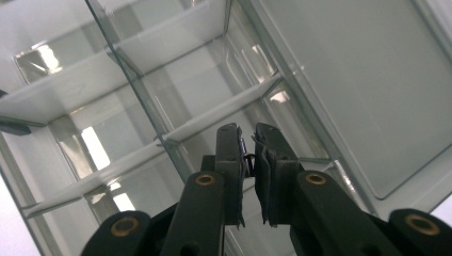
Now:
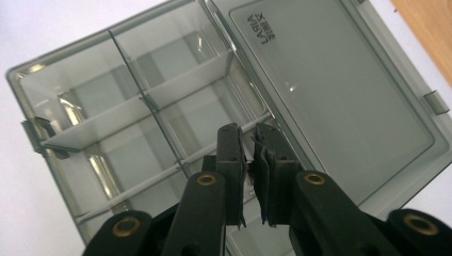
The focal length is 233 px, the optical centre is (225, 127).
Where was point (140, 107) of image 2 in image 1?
[113, 68]
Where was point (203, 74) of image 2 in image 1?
[194, 25]
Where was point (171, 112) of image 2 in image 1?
[157, 80]
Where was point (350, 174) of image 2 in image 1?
[376, 157]
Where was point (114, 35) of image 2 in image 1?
out of view
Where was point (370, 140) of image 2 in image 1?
[402, 116]
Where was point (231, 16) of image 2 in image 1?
out of view
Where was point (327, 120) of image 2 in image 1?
[350, 90]
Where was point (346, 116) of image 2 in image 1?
[374, 87]
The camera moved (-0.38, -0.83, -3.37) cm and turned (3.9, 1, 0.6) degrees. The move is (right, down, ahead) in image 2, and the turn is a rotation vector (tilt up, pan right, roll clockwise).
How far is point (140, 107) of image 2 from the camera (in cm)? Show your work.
In image 1: (113, 68)
Lens distortion: small
Corrected for the turn = (113, 68) rotated by (-3.9, -1, -0.6) degrees = (109, 85)
Parallax in x = 109 - 140 = -31 px
Pixels from centre = 109 - 225 = -116 px
Depth = (focal length × move right - pixels from centre × move ahead) / parallax = (233 × (-0.38) - (-116) × (-3.37)) / (-31) = (-88.54 - 390.92) / (-31) = -479.46 / (-31) = 15.5 cm
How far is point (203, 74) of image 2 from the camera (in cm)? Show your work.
In image 1: (194, 25)
Lens distortion: small
Corrected for the turn = (194, 25) rotated by (-3.9, -1, -0.6) degrees = (190, 43)
Parallax in y = 43 - 74 = -31 px
Pixels from centre = 43 - 127 = -84 px
Depth = (focal length × move down - pixels from centre × move ahead) / parallax = (233 × (-0.83) - (-84) × (-3.37)) / (-31) = (-193.39 - 283.08) / (-31) = -476.47 / (-31) = 15.4 cm
